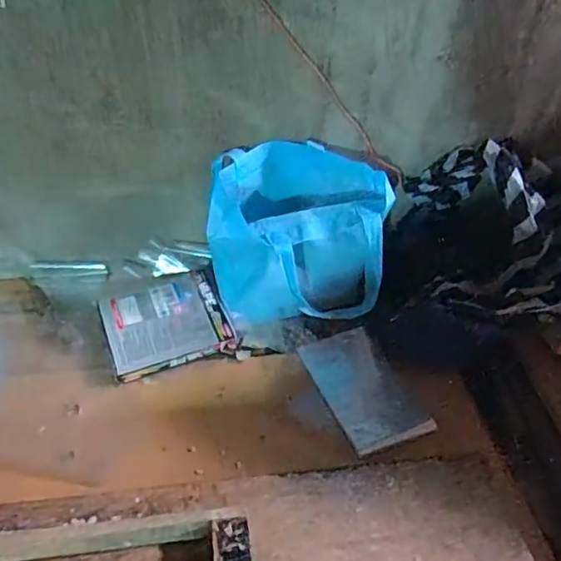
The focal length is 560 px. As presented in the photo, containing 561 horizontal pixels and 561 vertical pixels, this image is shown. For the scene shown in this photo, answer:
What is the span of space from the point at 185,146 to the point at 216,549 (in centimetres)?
49.6

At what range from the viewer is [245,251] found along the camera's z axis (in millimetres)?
764

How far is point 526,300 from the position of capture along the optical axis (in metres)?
0.714

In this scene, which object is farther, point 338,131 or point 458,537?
point 338,131

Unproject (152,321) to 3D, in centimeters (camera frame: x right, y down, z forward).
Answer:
(-17.7, 5.7, 77.9)

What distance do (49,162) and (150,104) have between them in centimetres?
16.4

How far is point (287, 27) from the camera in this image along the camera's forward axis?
655 millimetres

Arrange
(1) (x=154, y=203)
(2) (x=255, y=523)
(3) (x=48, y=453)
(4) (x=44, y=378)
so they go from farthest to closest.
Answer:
(1) (x=154, y=203)
(4) (x=44, y=378)
(3) (x=48, y=453)
(2) (x=255, y=523)

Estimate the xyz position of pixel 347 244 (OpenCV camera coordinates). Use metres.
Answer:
(0.088, -0.048, 0.740)

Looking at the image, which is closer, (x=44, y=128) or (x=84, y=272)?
(x=44, y=128)

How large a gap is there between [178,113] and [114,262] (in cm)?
28.0

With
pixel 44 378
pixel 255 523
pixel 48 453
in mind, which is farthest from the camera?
pixel 44 378

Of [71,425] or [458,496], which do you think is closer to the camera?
[458,496]

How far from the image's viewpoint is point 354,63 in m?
0.701

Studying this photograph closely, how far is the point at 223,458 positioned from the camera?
26.51 inches

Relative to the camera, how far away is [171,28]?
64.2cm

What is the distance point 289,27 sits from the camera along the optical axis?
655 millimetres

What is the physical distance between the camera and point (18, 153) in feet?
2.395

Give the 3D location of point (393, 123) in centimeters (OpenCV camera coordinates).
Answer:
(15.4, -21.4, 76.7)

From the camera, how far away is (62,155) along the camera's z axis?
29.22 inches

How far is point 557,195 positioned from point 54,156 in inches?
26.95

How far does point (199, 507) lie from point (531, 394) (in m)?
0.461

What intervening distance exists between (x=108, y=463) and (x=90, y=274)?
333mm
